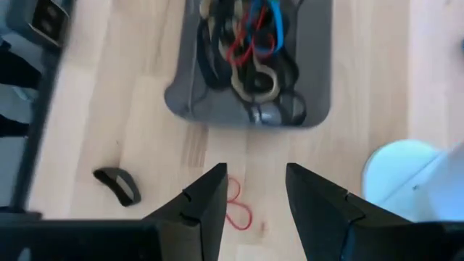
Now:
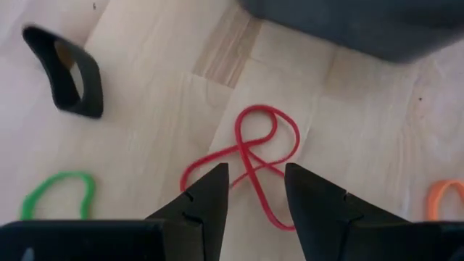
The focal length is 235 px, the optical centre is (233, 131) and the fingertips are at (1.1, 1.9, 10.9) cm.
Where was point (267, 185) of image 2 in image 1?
[230, 210]
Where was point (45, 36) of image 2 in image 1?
[103, 172]
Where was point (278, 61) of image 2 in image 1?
[221, 148]
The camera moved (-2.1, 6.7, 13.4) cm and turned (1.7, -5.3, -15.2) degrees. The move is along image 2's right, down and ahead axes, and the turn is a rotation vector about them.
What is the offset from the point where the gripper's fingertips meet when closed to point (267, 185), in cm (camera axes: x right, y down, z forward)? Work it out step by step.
In image 1: (230, 210)
Lens distortion: small
Corrected for the turn = (230, 210) rotated by (-1.7, 5.3, 15.2) degrees = (230, 217)
Parallax in x = 230 - 267 = -37 px
Pixels from centre = 230 - 233 = -3 px
Depth = (focal length × move right - pixels from centre × move ahead) / parallax = (235 × (-2.1) - (-3) × 13.4) / (-37) = (-493.5 - (-40.2)) / (-37) = -453.3 / (-37) = 12.3 cm
Right of the camera = (x - centre x) × depth / focal length = (267 - 233) × 12.3 / 235 = 1.8 cm
Down from the camera = (y - centre y) × depth / focal length = (185 - 131) × 12.3 / 235 = 2.8 cm
Offset = (right, down, depth) - fingertips = (1.8, 2.8, 12.3) - (1.1, 1.9, 10.9) = (0.7, 0.9, 1.4) cm
Between the fingers? maybe
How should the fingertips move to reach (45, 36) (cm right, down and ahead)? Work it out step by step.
In image 1: (103, 172)
Lens distortion: small
Corrected for the turn = (103, 172) rotated by (-1.7, 5.3, 15.2) degrees = (123, 146)
Parallax in y = 146 - 36 = 110 px
Pixels from centre = 146 - 131 = 15 px
Depth = (focal length × move down - pixels from centre × move ahead) / parallax = (235 × 6.7 - 15 × 13.4) / 110 = (1574.5 - 201) / 110 = 1373.5 / 110 = 12.5 cm
Right of the camera ≈ -10.2 cm
Down from the camera ≈ -5.1 cm
Offset = (right, down, depth) - fingertips = (-10.2, -5.1, 12.5) - (1.1, 1.9, 10.9) = (-11.3, -7.0, 1.6) cm
Between the fingers? no
